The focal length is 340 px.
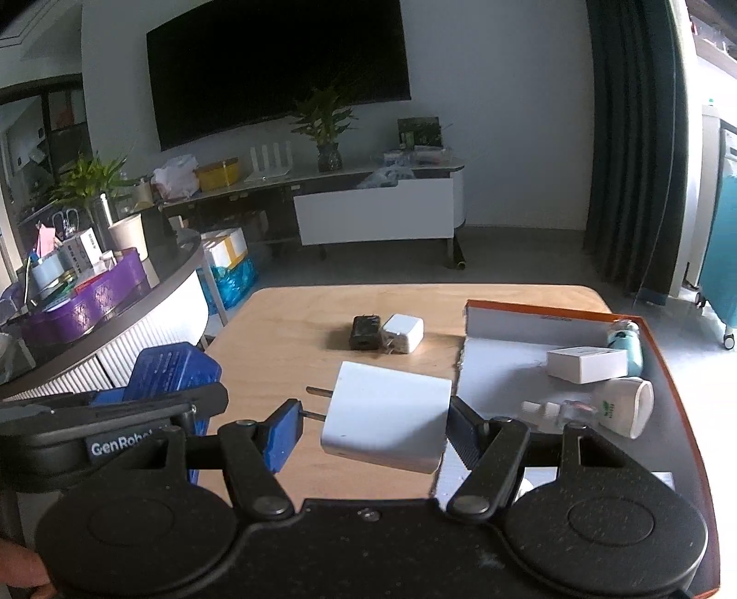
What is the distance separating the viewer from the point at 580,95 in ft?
3.683

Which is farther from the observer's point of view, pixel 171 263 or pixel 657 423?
pixel 171 263

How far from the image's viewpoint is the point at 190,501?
0.174 feet

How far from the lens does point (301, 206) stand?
124.3cm

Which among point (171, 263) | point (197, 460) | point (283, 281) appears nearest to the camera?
point (197, 460)

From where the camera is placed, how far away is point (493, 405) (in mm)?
309

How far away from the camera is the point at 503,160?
140.8 cm

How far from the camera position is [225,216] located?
58.18 inches

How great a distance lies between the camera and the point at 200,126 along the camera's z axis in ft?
4.629

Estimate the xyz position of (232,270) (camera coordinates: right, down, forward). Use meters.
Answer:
(-0.570, -0.213, 1.317)

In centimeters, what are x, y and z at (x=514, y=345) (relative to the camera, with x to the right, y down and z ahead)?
(16.7, 2.6, 37.6)

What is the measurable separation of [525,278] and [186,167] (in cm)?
164.0

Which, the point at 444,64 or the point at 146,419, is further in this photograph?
the point at 444,64

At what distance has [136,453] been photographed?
0.218 ft

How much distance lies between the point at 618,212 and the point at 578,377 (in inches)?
49.50

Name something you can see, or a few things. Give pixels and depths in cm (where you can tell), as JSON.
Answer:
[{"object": "teal bottle", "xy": [626, 343]}, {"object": "white plug-in charger", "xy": [386, 424], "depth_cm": 11.0}, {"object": "orange-rimmed cardboard tray", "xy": [529, 311], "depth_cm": 36.1}, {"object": "table", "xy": [294, 318], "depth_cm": 48.8}, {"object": "small white box", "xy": [585, 364], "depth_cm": 25.8}, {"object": "smaller white adapter", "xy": [404, 332], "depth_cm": 38.5}]

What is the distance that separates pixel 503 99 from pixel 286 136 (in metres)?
1.040

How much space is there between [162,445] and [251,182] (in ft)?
5.181
